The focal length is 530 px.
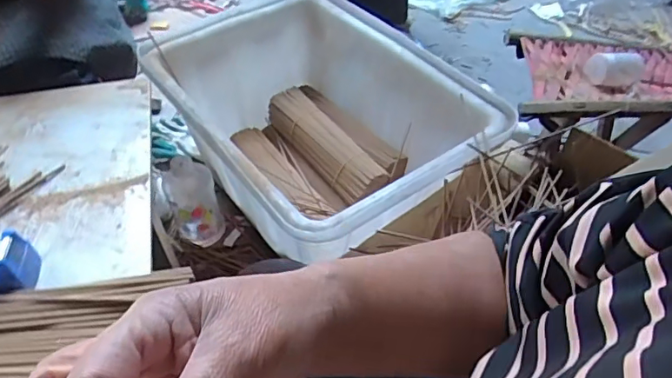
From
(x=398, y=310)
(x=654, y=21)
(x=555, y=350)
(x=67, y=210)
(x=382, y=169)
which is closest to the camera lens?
(x=555, y=350)

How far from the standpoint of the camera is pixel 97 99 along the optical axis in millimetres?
673

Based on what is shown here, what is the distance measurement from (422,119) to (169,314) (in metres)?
0.844

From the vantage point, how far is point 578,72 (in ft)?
3.109

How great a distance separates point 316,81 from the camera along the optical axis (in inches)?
44.86

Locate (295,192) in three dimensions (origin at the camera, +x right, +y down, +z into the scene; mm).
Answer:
(-77, 6, 981)

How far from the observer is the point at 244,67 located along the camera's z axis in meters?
1.100

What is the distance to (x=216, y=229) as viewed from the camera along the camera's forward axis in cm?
102.2

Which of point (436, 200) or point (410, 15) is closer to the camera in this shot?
point (436, 200)

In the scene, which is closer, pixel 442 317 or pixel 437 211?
pixel 442 317

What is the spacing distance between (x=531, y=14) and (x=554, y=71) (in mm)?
790

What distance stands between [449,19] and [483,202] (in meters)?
0.940

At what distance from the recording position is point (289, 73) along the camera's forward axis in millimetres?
1128

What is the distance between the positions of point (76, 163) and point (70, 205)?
0.062 meters

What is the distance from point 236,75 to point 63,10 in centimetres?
37.8

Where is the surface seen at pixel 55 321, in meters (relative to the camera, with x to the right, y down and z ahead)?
(-0.242, 0.115, 0.444)

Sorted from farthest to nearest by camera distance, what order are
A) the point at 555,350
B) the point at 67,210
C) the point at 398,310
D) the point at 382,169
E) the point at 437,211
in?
the point at 382,169 > the point at 437,211 > the point at 67,210 > the point at 398,310 > the point at 555,350

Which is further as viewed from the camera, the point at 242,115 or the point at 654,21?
the point at 654,21

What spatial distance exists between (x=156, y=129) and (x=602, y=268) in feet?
3.665

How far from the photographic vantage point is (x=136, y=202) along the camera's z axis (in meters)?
0.557

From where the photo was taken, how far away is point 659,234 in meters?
0.231

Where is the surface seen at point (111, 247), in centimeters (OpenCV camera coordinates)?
(-22.6, 5.9, 52.1)

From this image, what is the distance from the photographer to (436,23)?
5.104ft
